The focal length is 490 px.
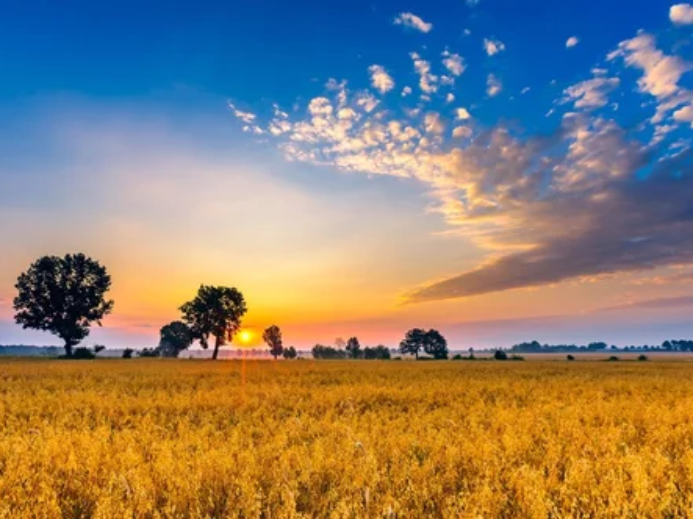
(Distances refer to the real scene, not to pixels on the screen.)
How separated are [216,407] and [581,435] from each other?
8.32 metres

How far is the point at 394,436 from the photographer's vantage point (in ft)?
26.3

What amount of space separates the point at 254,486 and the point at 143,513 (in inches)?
48.4

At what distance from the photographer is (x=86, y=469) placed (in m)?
5.75

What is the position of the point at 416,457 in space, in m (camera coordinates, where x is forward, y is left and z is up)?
(7.04, -0.98, -2.83)

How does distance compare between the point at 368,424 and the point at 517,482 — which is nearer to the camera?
the point at 517,482

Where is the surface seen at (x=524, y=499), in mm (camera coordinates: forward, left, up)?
(5159, -1811, -2470)

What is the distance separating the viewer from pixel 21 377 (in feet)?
80.8

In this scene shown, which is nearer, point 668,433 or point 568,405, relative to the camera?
point 668,433

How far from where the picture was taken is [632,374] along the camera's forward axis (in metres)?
36.2

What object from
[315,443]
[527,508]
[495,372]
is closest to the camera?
[527,508]

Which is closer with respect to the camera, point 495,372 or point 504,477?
point 504,477

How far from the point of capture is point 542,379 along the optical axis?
90.7 ft

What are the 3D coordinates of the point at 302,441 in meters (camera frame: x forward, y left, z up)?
(7.94, 0.73, -2.99)

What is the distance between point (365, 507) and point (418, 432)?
4.45m

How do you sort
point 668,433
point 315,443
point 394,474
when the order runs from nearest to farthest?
1. point 394,474
2. point 315,443
3. point 668,433

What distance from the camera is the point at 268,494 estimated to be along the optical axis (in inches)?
209

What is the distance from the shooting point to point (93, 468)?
573 centimetres

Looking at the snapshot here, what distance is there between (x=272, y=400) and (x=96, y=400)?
16.2ft

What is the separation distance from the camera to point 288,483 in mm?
5313

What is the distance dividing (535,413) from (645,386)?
1441 centimetres

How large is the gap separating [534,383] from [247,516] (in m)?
21.2

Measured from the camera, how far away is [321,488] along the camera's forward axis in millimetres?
5556
